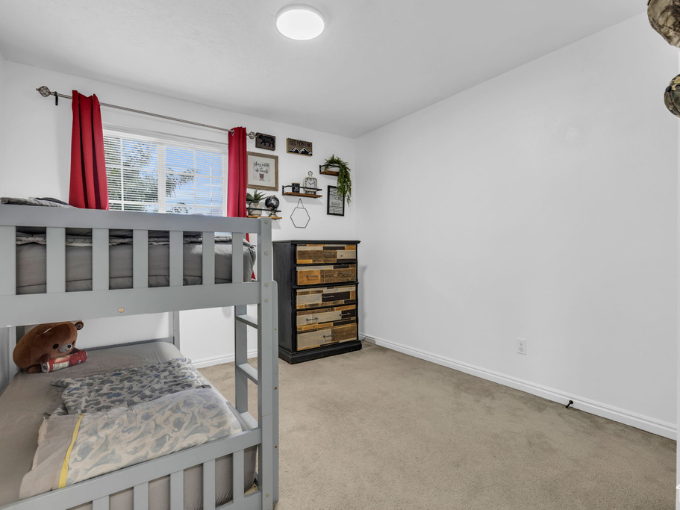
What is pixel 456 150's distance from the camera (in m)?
3.10

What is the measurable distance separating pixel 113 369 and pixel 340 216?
111 inches

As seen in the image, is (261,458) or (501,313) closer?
(261,458)

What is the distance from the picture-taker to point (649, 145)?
2.05 m

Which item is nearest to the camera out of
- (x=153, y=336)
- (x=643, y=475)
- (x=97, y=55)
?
(x=643, y=475)

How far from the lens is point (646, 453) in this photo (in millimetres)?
1826

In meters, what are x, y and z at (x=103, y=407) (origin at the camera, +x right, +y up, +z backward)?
(-1.01, -0.65, -1.40)

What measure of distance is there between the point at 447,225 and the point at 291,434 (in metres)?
2.21

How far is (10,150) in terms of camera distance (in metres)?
2.37

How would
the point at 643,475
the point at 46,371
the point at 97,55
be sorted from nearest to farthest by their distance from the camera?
the point at 643,475
the point at 46,371
the point at 97,55

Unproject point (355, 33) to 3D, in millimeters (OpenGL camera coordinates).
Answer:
(96, 1423, -2188)

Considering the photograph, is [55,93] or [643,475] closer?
[643,475]

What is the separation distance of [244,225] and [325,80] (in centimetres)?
202

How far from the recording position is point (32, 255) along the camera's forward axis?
95cm

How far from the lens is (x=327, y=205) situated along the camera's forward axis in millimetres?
4036

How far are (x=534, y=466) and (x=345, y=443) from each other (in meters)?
0.94

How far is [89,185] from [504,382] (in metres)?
3.57

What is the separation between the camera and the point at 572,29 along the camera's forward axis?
7.27 ft

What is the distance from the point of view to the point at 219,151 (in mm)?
3315

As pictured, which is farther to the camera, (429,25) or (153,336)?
(153,336)

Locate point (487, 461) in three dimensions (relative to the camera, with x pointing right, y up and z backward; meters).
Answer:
(0.74, -1.03, -1.73)

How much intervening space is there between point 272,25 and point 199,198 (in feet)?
5.66

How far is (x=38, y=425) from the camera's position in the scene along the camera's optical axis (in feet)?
4.21
